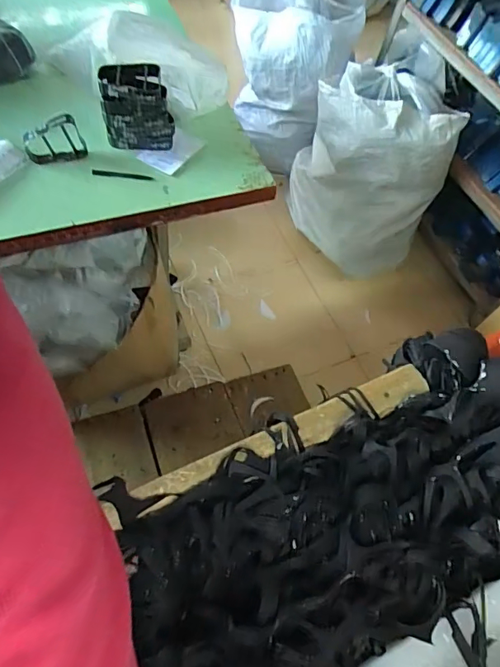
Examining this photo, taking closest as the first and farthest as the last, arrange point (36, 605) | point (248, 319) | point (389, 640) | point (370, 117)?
point (36, 605)
point (389, 640)
point (370, 117)
point (248, 319)

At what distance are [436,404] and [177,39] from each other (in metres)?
0.942

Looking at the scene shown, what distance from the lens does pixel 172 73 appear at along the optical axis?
1.120 meters

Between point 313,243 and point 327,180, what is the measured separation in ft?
0.949

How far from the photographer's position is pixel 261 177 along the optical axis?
1.099 m

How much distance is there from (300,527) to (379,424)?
0.434ft

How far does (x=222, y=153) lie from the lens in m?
1.107

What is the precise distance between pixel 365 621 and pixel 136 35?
3.778 ft

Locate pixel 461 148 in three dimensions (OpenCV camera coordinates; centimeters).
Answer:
(81.7, -71.5, 180.8)

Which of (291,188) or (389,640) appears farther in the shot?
(291,188)

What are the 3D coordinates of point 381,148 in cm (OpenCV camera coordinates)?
(45.8, -64.4, 162.9)

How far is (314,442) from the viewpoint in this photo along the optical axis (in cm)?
47.3

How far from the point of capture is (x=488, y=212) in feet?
5.678

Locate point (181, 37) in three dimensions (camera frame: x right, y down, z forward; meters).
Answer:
(-0.147, -0.641, 1.015)

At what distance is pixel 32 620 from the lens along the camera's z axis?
0.111 meters

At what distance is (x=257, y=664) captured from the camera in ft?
1.208

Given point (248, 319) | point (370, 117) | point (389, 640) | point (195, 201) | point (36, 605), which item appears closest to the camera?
point (36, 605)

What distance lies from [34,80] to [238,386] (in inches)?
38.55

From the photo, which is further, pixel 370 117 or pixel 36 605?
pixel 370 117

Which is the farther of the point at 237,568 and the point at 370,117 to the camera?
the point at 370,117

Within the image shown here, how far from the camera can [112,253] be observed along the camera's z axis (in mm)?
1136

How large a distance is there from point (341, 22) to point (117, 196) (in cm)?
126.0

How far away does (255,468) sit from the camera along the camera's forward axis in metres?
0.444
